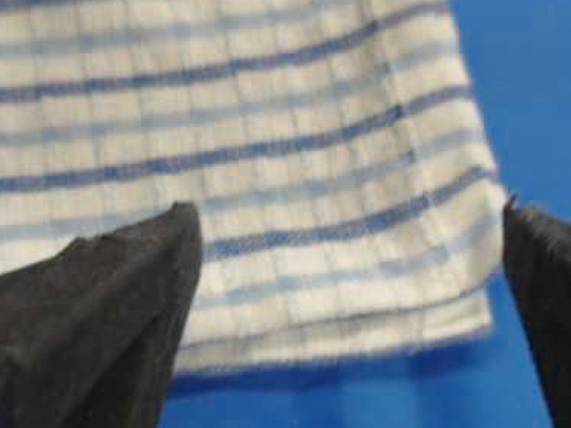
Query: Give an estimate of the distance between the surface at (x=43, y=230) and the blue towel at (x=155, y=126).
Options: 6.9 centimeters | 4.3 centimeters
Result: 4.3 centimeters
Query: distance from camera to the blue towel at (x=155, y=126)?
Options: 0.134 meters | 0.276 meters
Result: 0.276 meters
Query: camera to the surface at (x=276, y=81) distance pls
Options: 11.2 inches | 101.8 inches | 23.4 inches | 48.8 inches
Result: 11.2 inches
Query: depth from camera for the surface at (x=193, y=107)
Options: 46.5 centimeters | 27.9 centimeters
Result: 27.9 centimeters
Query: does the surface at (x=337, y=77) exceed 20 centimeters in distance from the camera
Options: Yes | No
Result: Yes
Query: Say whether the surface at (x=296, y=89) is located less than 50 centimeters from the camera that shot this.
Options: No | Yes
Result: Yes
